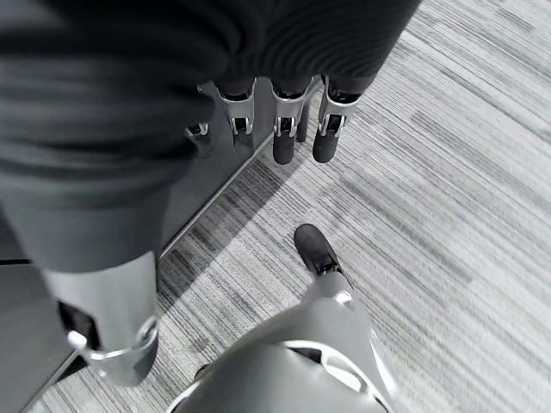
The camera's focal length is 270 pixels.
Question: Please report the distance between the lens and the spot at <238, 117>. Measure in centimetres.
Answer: approximately 15.2 centimetres

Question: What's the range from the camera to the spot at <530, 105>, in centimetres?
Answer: approximately 54.8 centimetres

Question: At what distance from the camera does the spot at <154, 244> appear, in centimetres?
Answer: approximately 8.7 centimetres

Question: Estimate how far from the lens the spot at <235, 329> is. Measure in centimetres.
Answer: approximately 58.4 centimetres

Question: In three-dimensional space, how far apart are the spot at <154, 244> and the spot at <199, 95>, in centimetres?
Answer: approximately 4.7 centimetres

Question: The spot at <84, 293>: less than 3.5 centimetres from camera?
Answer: no

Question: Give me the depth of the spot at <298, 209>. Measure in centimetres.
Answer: approximately 60.0 centimetres

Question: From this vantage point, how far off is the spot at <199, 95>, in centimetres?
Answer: approximately 6.5 centimetres

